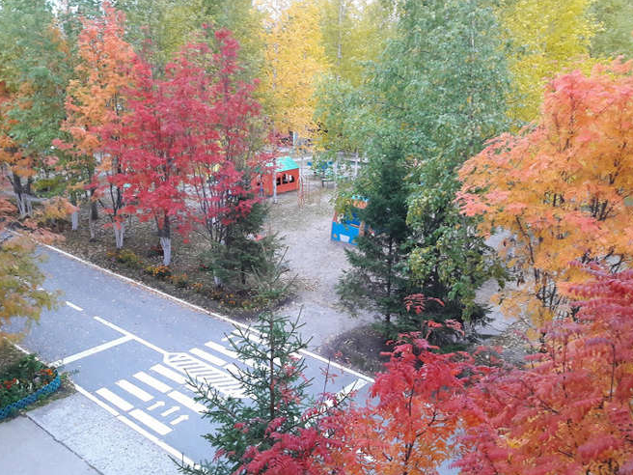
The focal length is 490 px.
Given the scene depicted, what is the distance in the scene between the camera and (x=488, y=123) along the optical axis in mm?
10711

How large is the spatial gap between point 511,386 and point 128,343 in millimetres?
10597

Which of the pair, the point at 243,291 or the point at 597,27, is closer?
the point at 243,291

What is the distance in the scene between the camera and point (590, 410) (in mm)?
4225

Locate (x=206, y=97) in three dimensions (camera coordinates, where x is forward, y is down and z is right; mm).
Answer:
(14939, -4335, -3414)

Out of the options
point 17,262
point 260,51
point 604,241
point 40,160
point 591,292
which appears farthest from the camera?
point 260,51

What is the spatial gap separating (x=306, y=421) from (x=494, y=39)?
10145 millimetres

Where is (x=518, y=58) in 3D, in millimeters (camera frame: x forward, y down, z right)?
(13499, -4956, 5593)

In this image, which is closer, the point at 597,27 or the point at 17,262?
the point at 17,262

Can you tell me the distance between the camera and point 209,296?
15.7 metres

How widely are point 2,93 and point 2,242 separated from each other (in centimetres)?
1326

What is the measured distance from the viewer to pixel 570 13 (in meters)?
20.5

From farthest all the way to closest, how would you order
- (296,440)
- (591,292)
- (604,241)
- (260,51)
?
(260,51) → (604,241) → (296,440) → (591,292)

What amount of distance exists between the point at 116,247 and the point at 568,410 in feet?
59.3

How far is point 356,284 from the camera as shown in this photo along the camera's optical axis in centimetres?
1304

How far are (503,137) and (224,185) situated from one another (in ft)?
26.3

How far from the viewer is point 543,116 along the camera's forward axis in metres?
9.26

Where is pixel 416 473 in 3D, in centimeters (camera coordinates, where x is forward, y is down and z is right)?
(537, 260, 110)

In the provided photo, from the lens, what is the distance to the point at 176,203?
15.1 m

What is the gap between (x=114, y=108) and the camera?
1724 cm

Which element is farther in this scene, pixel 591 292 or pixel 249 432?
pixel 249 432

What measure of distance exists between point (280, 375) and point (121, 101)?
14.8 metres

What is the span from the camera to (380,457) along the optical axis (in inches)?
209
